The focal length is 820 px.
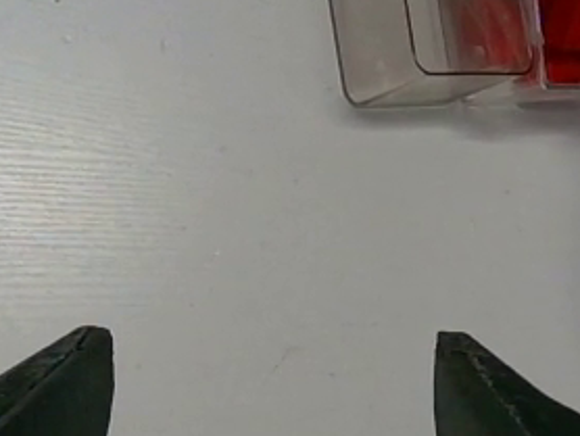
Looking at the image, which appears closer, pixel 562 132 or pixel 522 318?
pixel 522 318

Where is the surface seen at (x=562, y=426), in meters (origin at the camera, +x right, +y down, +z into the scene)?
(0.032, 0.025, 0.095)

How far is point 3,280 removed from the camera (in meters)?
0.331

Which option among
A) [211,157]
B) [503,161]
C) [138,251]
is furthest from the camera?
[503,161]

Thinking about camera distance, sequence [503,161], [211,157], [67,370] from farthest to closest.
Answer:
[503,161], [211,157], [67,370]

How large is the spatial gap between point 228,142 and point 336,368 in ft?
0.400

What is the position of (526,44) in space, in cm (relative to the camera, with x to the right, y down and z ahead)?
(12.0, -8.8, 41.8)

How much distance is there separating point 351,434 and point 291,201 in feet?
0.391

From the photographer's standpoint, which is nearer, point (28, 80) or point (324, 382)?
point (28, 80)

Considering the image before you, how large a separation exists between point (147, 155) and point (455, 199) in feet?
0.591

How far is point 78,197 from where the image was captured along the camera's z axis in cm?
35.1

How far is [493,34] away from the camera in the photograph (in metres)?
0.440

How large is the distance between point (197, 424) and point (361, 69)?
0.200 metres

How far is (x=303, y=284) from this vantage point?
0.400 metres

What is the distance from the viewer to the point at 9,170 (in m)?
0.339

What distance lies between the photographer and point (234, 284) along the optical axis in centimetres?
38.1

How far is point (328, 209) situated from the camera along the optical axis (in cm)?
41.4

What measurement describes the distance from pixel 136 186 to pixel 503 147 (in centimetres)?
22.7

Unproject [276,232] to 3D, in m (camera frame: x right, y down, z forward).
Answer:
(-0.006, 0.007, 0.397)

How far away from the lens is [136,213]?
14.31 inches

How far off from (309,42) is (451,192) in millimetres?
115

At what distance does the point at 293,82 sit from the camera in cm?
41.5

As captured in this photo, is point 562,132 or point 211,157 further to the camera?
point 562,132
